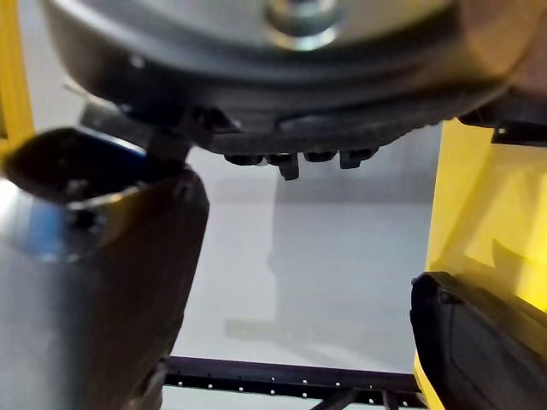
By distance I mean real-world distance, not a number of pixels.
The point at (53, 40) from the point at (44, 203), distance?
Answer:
34mm.
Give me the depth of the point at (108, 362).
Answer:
51mm.
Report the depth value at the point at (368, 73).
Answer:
47mm.
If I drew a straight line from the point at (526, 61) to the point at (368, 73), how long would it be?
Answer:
46mm.
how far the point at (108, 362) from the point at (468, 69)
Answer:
92mm.
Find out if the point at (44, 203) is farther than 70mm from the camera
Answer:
No.
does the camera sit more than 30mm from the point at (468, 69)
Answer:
Yes.
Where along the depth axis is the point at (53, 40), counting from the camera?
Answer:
49mm.
